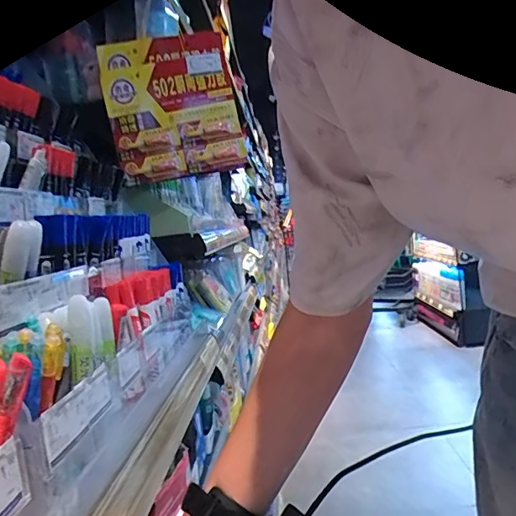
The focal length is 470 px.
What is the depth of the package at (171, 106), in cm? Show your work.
Opposite edges: (158, 37), (181, 177)
True size: about 26.2 cm
Size in pixels = sqrt((181 - 158)^2 + (177 - 37)^2) = 142 px
Depth = focal length * true size / size in pixels = 470 * 26.2 / 142 = 86.7 cm
